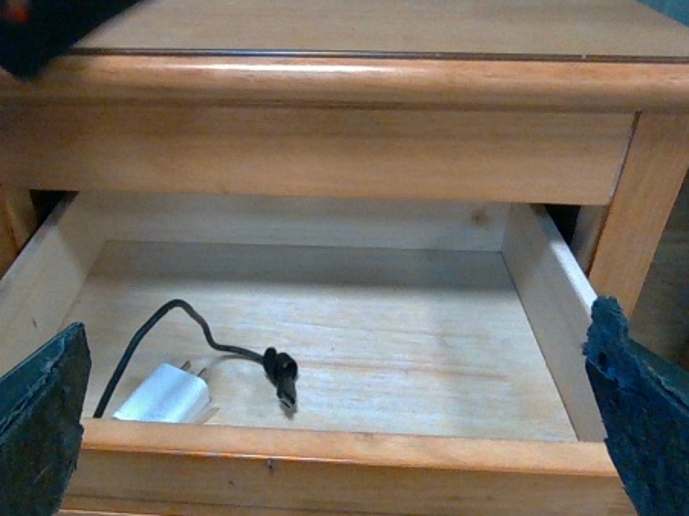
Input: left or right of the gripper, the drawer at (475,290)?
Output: Right, I think.
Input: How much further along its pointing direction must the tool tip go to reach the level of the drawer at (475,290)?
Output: The drawer at (475,290): 0.292 meters.
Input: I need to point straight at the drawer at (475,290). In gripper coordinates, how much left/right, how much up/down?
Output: It's 0.142 meters to the right and 0.220 meters down in the gripper's frame.
